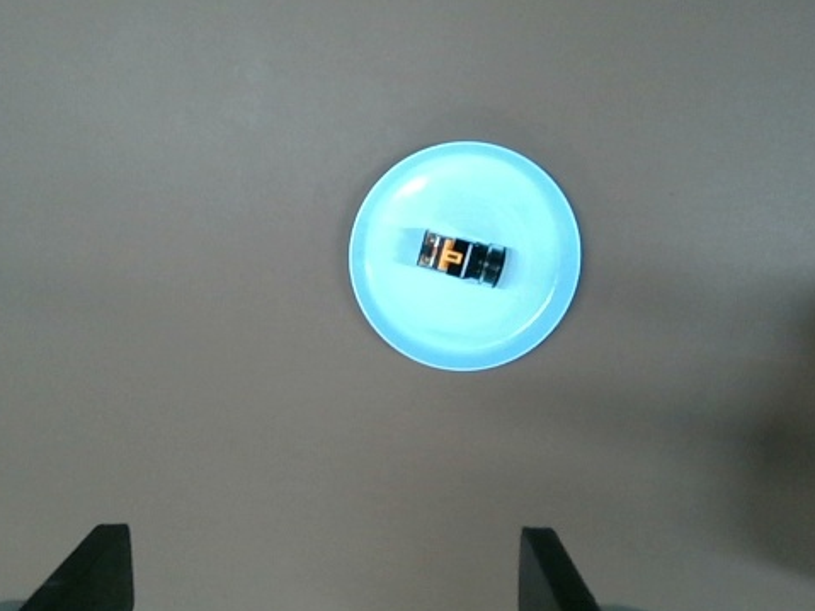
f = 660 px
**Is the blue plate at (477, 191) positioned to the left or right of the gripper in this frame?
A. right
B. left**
A.

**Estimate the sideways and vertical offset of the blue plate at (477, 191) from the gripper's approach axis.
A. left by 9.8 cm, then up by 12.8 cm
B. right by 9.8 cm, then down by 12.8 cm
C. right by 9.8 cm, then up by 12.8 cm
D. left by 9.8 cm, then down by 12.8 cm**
C.

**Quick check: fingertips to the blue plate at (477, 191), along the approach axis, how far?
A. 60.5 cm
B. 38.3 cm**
B.

